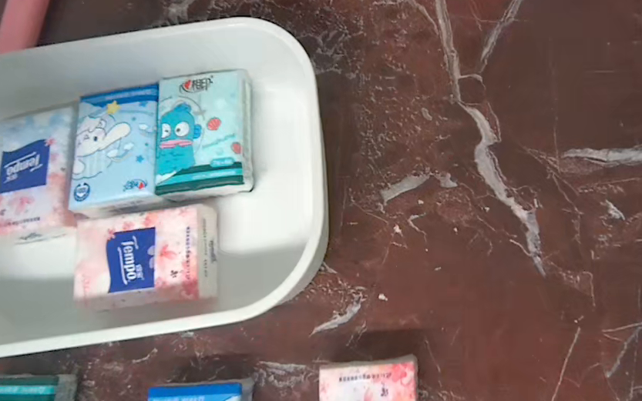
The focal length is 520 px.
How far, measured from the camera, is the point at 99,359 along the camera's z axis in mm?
363

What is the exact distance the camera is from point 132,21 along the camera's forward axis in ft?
1.375

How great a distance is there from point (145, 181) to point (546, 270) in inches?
9.96

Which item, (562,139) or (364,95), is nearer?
(562,139)

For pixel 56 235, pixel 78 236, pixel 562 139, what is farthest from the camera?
pixel 56 235

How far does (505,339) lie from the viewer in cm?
30.4

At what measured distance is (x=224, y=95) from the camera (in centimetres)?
34.7

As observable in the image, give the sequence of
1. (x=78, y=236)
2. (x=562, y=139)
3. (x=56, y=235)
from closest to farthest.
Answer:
(x=562, y=139), (x=78, y=236), (x=56, y=235)

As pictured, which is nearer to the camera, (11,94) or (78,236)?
(78,236)

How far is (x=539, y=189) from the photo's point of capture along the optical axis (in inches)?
12.47

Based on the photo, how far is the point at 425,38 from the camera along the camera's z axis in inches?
14.16

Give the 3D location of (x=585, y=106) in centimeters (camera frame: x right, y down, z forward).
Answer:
(17.8, -5.9, 32.0)

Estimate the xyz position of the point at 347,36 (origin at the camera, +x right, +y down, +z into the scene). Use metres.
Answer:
(0.021, -0.113, 0.375)

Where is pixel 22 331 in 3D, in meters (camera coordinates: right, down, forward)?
(-0.174, 0.071, 0.364)

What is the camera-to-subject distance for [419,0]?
14.47 inches

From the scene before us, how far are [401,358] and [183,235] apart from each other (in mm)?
144

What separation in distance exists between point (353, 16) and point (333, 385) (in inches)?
9.27

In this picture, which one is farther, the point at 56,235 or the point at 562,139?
the point at 56,235

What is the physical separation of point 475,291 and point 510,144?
9.3 cm

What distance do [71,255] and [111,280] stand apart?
5.8cm

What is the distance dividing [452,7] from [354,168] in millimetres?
133

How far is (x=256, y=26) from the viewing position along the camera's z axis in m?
0.317

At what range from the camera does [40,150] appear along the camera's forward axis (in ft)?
1.204
